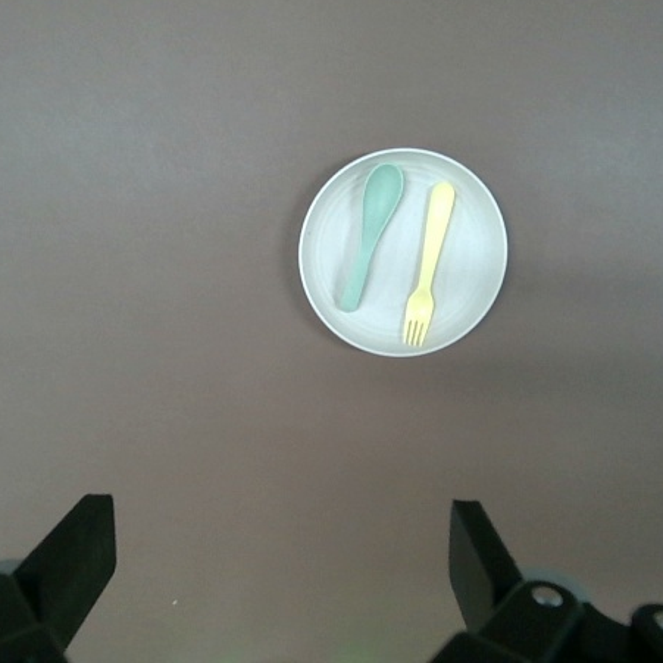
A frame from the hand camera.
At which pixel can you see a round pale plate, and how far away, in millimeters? (463, 287), 569mm
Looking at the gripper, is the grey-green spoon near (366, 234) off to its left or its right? Pretty sure it's right.
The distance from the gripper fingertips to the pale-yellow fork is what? The fingertips are 426mm from the pale-yellow fork.
